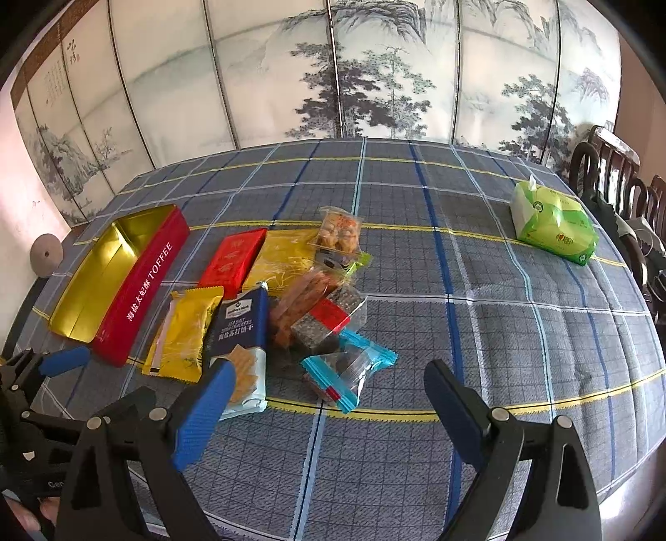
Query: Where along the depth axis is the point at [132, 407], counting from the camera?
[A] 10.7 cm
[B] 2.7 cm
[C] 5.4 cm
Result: [A] 10.7 cm
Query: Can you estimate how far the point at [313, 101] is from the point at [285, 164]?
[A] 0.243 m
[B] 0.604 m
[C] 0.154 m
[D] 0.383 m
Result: [B] 0.604 m
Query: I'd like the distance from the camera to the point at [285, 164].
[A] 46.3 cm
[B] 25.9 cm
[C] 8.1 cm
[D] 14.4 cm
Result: [A] 46.3 cm
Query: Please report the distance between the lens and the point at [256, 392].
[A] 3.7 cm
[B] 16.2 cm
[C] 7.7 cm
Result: [B] 16.2 cm
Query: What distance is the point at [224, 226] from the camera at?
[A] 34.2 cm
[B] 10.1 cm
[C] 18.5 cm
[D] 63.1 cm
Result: [A] 34.2 cm
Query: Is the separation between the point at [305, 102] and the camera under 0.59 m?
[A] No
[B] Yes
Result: [A] No
